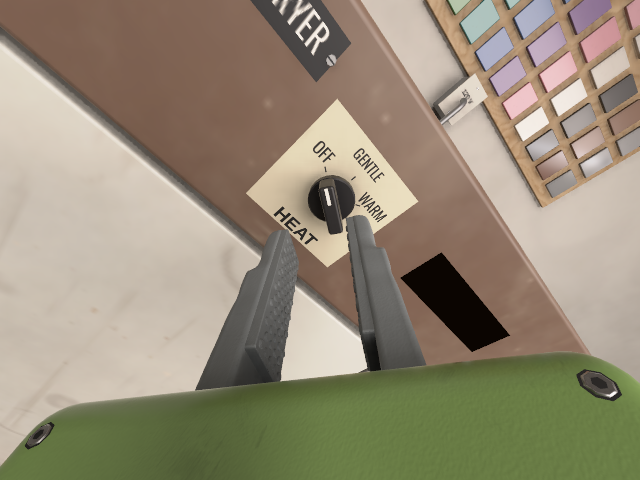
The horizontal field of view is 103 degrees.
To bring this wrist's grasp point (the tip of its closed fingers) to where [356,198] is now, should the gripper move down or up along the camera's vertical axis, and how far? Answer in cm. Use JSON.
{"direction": "up", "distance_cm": 2.4}

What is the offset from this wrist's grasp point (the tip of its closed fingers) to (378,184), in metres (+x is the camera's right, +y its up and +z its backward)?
(0.041, 0.033, -0.036)

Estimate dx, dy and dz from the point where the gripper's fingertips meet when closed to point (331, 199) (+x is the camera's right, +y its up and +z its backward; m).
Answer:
(0.006, 0.019, -0.014)

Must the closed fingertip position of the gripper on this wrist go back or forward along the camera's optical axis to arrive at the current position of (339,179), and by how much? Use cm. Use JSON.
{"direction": "forward", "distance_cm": 2.7}

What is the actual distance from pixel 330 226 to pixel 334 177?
3.4 cm

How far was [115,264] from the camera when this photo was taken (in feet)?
0.74

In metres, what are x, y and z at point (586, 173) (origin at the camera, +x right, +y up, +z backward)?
(0.761, 0.190, -0.729)

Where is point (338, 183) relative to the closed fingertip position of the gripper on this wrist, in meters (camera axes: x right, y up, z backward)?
(0.012, 0.032, -0.028)

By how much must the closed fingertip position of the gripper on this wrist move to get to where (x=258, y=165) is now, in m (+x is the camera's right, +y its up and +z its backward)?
(-0.044, 0.046, -0.033)

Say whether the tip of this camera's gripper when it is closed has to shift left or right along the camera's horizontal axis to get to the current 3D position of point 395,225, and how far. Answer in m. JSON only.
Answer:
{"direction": "right", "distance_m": 0.058}

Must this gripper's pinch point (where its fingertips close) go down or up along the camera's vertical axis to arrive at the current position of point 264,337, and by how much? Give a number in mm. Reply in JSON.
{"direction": "down", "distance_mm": 36}

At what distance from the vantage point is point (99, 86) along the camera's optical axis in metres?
0.16

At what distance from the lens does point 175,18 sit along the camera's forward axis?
0.14 m

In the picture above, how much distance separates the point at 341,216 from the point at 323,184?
3.0 cm

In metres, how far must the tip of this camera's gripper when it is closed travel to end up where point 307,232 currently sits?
0.06

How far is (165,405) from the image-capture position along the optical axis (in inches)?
1.90

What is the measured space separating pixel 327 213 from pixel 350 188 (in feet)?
0.09

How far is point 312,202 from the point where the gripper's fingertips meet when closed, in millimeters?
42

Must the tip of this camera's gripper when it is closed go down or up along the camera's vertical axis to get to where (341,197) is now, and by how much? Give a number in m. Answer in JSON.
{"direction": "up", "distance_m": 0.023}

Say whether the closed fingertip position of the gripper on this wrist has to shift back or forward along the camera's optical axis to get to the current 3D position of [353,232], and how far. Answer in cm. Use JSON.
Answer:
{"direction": "back", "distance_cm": 3.4}
